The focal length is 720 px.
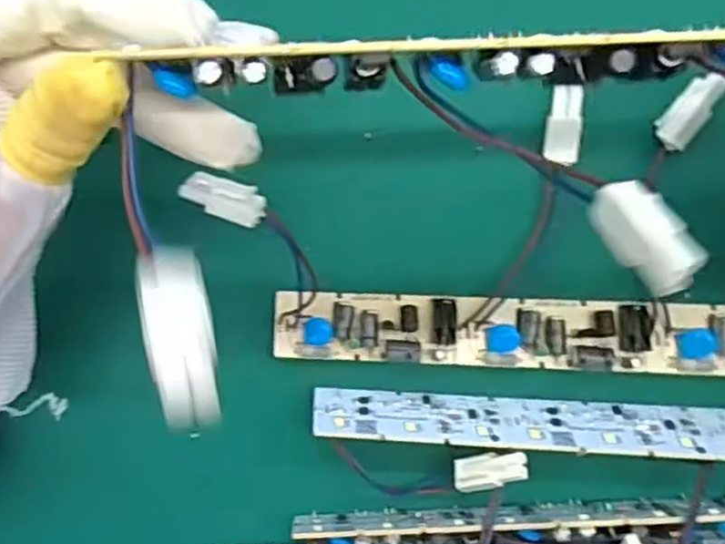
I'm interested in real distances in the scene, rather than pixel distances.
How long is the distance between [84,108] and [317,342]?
133mm

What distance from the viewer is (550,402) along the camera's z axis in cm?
26.5

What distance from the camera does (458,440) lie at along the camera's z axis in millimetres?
246

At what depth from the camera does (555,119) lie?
0.26 meters

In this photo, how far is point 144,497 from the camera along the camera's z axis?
0.29 metres

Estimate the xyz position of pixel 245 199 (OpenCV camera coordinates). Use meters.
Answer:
(-0.036, -0.022, 0.214)

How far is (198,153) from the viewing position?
17.8cm

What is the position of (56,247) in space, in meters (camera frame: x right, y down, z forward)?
(-0.117, -0.010, 0.261)

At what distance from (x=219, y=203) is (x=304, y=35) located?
0.326 ft

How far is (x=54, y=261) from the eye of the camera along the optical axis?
0.861 feet

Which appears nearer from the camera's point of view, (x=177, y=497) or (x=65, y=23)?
(x=65, y=23)

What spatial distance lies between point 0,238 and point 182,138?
0.05 metres

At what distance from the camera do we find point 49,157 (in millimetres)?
159

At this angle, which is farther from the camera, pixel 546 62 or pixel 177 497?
pixel 177 497

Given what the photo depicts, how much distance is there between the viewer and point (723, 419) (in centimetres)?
26.4

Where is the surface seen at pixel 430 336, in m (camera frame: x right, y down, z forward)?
(0.023, 0.023, 0.259)

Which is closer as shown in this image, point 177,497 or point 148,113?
point 148,113

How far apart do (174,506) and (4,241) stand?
0.552 ft

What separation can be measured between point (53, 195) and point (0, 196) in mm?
12

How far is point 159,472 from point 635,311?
0.19 m

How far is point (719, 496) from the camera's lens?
10.60 inches
